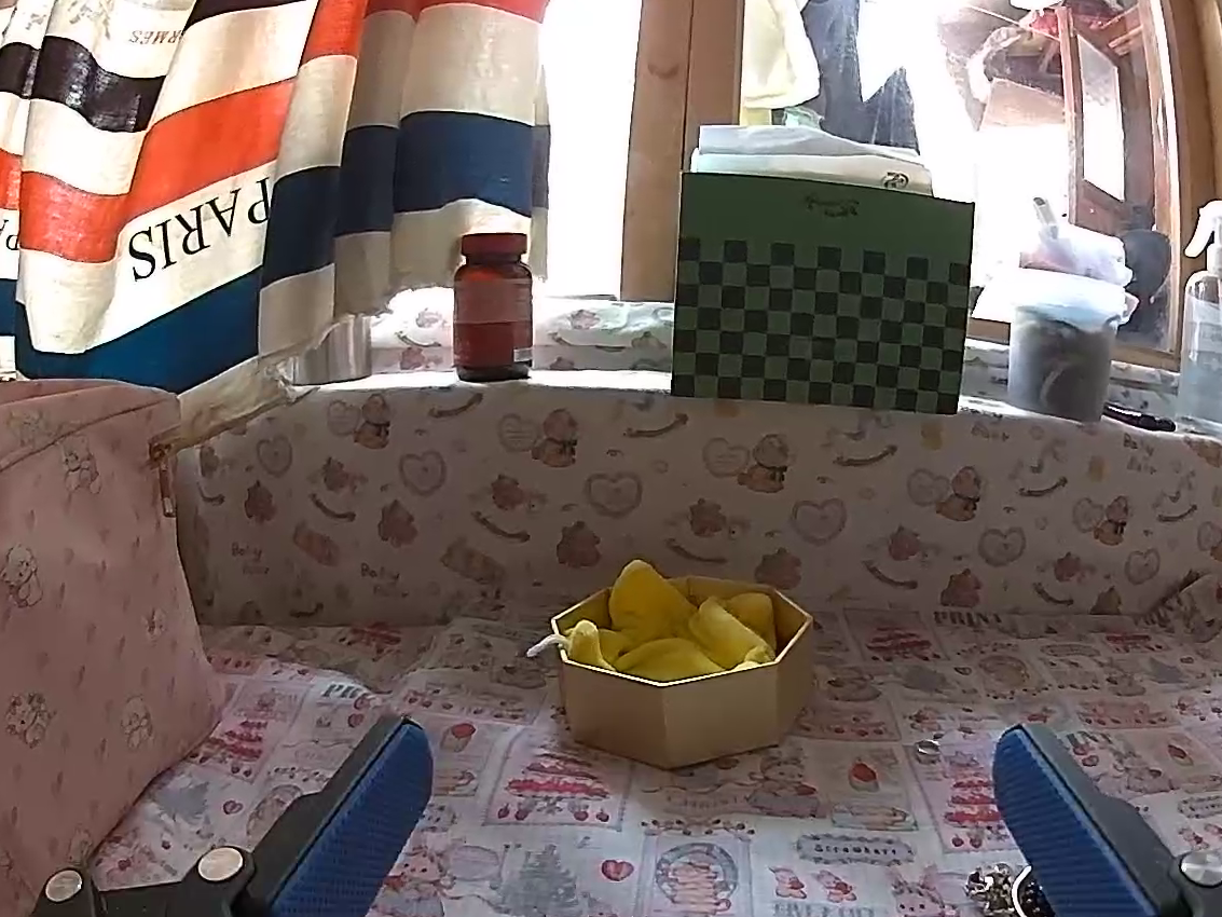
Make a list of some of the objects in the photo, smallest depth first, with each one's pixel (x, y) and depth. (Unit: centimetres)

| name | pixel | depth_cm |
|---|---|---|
| yellow cloth | [724, 638] | 32.9 |
| yellow cloth | [666, 659] | 33.9 |
| yellow cloth | [755, 611] | 34.5 |
| green checkered box | [792, 290] | 35.8 |
| yellow cloth | [644, 605] | 35.9 |
| dark red bottle | [493, 286] | 40.7 |

